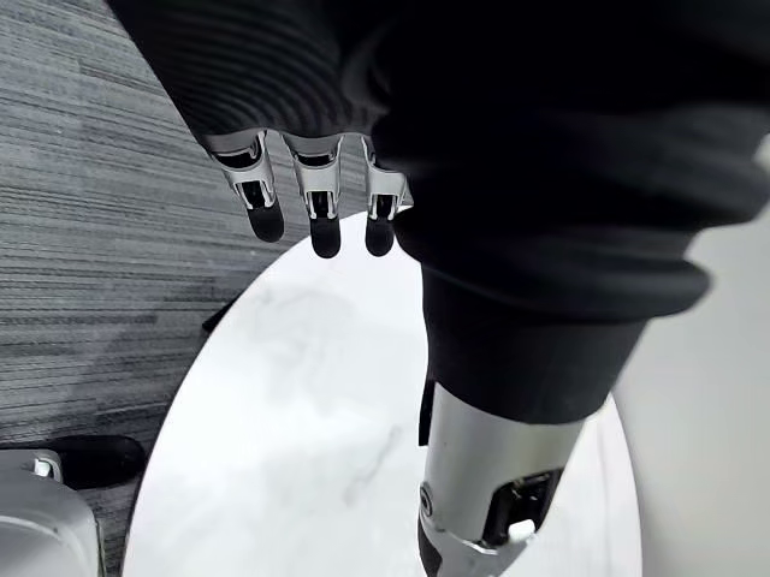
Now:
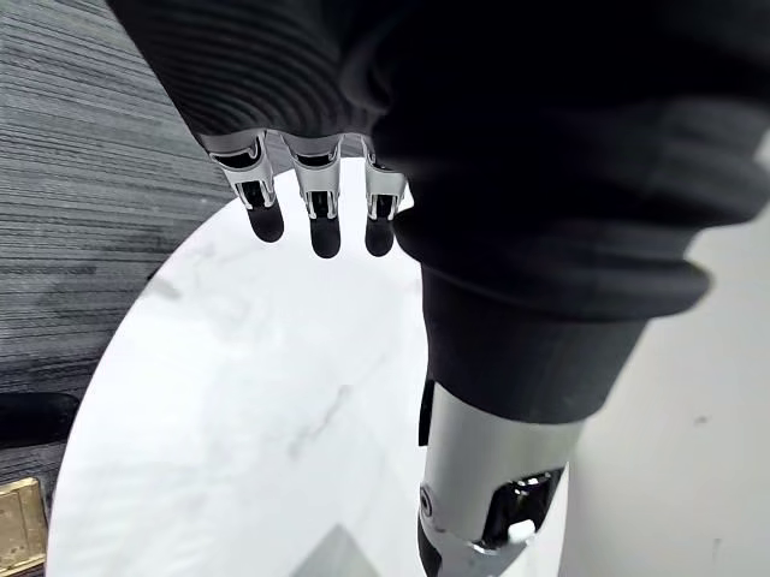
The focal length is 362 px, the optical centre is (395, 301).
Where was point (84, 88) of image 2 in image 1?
[150, 158]
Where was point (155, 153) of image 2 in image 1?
[210, 211]
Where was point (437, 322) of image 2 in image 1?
on the gripper
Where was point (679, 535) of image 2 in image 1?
out of view
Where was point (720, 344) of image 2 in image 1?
out of view
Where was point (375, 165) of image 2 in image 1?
on the gripper
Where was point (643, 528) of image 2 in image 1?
out of view
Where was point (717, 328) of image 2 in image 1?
out of view
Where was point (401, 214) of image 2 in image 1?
on the gripper
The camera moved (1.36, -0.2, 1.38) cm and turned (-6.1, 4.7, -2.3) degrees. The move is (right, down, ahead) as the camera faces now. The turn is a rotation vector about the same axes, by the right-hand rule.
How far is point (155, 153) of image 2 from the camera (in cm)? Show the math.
In image 1: (210, 211)
Lens distortion: small
With the camera's turn undone = (210, 211) rotated by (6.1, -4.7, 2.3) degrees = (168, 155)
Disparity in x = 168 - 155 = 13 px
Pixels from centre = 168 - 395 = -227 px
Depth = (focal length * move right - pixels from centre * move ahead) / disparity = (362 * 1.36 - (-227) * 1.38) / 13 = (492.32 - (-313.26)) / 13 = 805.58 / 13 = 62.0 cm
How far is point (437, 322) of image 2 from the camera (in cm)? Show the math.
In image 1: it moves with the camera, so can't triangulate
Depth by eye: about 6.8 cm
